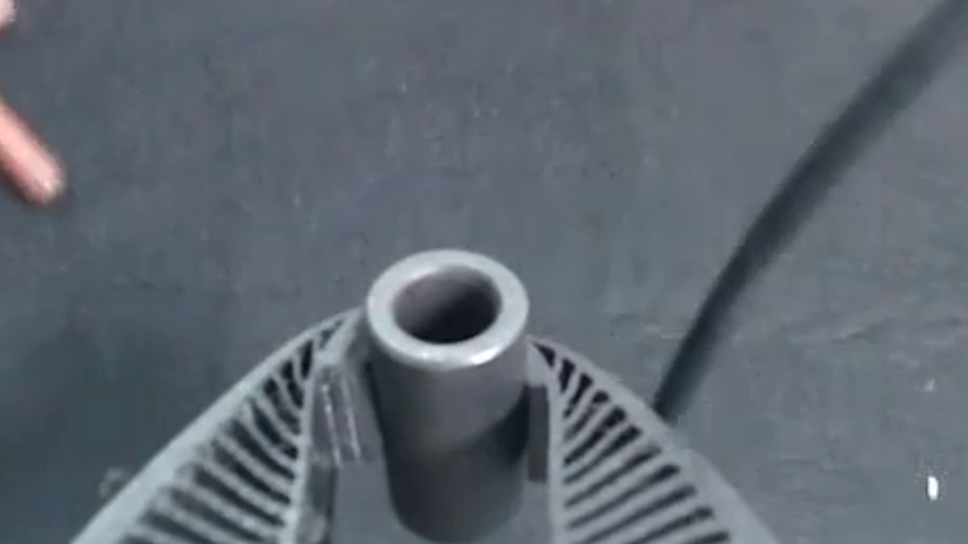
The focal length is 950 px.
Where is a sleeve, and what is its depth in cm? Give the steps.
Position in the image: (443, 413)
Edges: (372, 398), (527, 395)
Apparent size = √((527 − 372)² + (398 − 395)²) = 155 px
Real size ≈ 1.9 cm
Depth = focal length × real size / apparent size = 950 × 1.9 / 155 = 11.6 cm
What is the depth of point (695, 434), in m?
0.22
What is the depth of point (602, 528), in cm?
9.3
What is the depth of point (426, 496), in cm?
12.7
